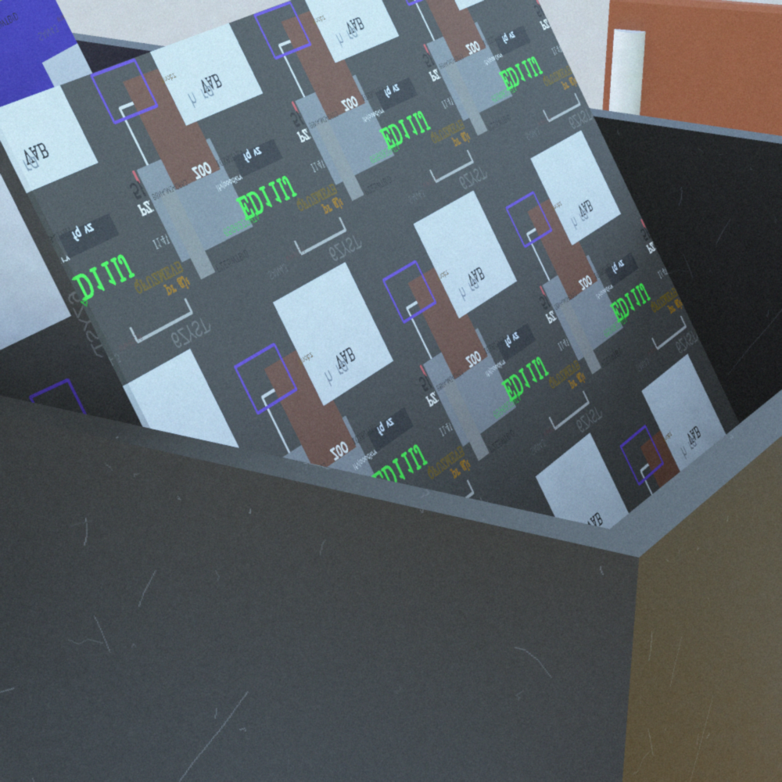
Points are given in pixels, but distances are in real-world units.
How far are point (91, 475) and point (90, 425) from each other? Approx. 0.9 cm
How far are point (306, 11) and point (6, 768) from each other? Approx. 18.7 cm
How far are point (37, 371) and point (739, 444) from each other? Approx. 13.3 cm
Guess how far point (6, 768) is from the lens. Approx. 49.0 cm
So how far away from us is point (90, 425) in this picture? Approx. 46.5 cm
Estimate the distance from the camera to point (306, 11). Approx. 58.0 cm
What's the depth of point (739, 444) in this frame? Approx. 46.8 cm
